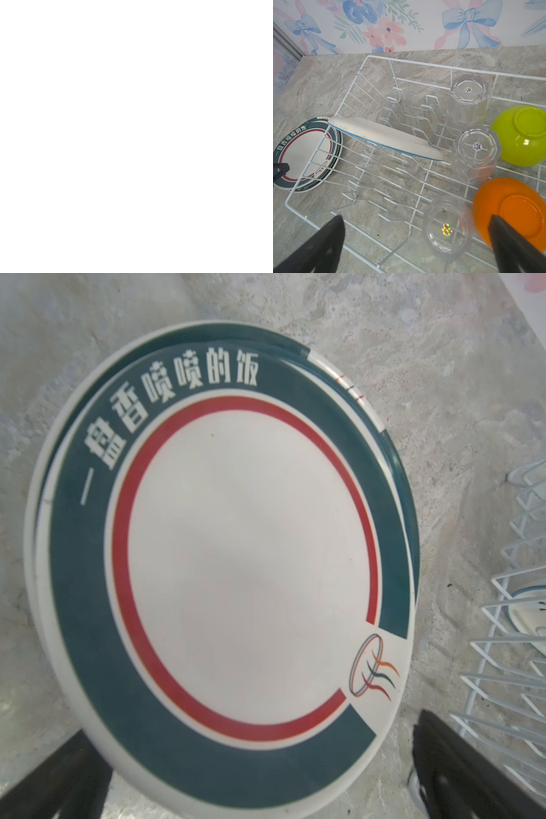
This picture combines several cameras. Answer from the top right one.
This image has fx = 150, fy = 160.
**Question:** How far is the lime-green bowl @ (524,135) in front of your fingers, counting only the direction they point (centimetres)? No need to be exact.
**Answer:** 16

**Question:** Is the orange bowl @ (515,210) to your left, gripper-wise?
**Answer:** No.

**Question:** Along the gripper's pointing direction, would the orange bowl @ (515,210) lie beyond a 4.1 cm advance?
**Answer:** Yes.

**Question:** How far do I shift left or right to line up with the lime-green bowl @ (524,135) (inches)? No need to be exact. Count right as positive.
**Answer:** 7

